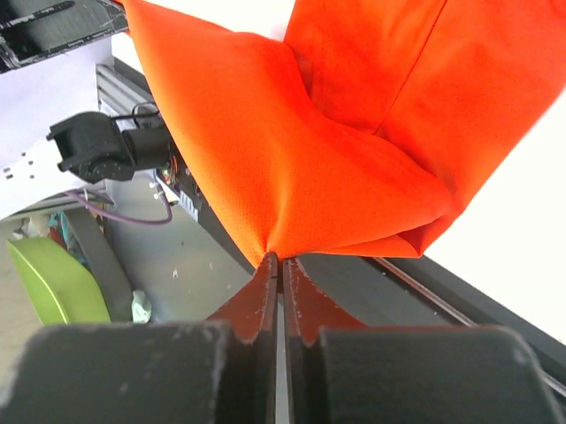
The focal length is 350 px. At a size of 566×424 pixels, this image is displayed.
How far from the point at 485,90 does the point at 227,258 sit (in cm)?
37.1

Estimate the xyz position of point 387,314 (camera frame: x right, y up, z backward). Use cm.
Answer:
(9.4, -8.8, -31.3)

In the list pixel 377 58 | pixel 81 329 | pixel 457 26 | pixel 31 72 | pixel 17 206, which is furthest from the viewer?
pixel 31 72

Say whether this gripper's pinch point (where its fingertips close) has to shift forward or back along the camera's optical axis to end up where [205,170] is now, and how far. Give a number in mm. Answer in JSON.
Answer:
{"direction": "forward", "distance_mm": 25}

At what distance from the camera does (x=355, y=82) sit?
0.898 ft

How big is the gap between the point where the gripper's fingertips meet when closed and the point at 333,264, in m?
0.206

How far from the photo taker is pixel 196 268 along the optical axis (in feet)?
1.870

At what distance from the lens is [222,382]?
0.116 ft

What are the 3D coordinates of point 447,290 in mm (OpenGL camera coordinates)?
(129, -58, -271)

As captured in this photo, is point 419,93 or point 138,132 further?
point 138,132

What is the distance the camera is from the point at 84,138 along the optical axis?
43.4 cm

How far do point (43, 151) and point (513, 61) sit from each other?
491mm

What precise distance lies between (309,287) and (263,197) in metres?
0.071

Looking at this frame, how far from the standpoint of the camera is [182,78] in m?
0.201

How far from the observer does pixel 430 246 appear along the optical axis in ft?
0.896

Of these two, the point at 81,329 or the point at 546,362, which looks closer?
the point at 81,329

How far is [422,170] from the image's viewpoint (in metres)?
0.239

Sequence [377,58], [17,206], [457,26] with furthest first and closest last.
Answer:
1. [17,206]
2. [377,58]
3. [457,26]

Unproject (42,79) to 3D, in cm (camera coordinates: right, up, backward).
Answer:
(-46.4, 26.4, -65.8)

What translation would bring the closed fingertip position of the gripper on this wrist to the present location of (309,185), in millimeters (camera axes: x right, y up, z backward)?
(14, 33, -20)

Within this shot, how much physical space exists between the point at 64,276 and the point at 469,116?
0.748 metres

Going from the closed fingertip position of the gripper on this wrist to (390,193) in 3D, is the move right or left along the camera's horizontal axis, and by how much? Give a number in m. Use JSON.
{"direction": "right", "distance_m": 0.063}

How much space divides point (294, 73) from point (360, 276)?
18.9 centimetres

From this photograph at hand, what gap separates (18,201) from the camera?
0.435m

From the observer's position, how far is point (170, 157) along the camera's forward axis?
0.526 meters

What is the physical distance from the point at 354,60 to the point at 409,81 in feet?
0.169

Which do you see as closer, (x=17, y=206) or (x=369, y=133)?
(x=369, y=133)
